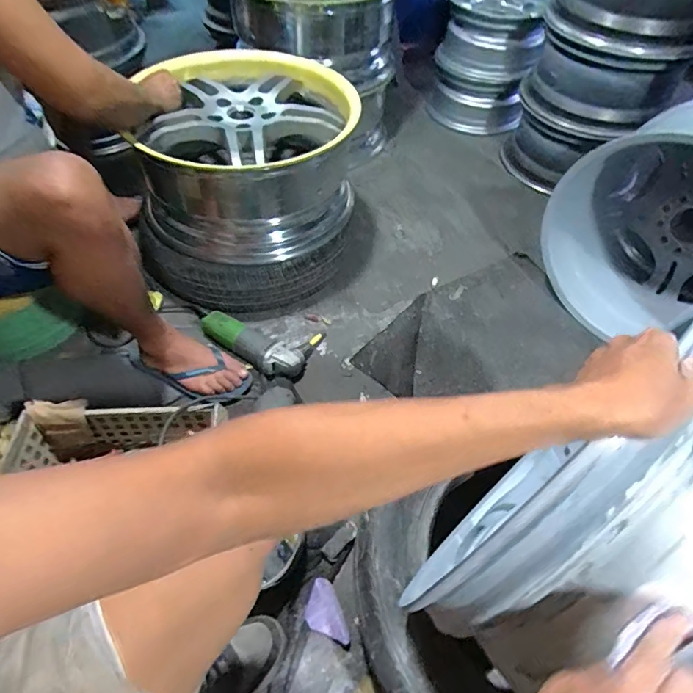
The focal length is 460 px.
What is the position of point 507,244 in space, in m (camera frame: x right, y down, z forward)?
(0.438, -0.277, 1.248)

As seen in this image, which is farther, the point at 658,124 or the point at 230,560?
the point at 658,124

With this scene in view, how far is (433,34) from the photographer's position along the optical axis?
1.785m

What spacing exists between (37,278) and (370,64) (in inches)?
40.65

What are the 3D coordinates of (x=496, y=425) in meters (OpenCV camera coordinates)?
(0.091, 0.048, 0.279)

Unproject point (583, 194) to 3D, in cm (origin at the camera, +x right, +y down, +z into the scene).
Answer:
(51.1, -32.7, 99.1)

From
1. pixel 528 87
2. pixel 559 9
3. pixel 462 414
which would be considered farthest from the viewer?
pixel 528 87

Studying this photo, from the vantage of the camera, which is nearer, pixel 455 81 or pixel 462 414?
pixel 462 414

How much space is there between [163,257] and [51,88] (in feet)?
1.191

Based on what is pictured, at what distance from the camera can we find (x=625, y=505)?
32.8 cm

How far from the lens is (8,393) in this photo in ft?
3.268

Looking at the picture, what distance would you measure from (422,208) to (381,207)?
0.118 meters

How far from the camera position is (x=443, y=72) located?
63.44 inches

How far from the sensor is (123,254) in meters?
0.632

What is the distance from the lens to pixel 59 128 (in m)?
1.017

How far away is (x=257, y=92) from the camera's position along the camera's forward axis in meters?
1.011

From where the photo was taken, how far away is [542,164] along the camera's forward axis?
1459 mm

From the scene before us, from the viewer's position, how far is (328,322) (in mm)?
1064

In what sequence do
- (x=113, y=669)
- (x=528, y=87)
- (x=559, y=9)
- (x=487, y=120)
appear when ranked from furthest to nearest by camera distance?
(x=487, y=120) > (x=528, y=87) > (x=559, y=9) > (x=113, y=669)

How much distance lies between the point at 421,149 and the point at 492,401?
1461 mm

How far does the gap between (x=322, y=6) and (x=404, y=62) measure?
2.844ft

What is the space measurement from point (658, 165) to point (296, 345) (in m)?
0.815

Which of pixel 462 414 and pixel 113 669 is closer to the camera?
pixel 462 414
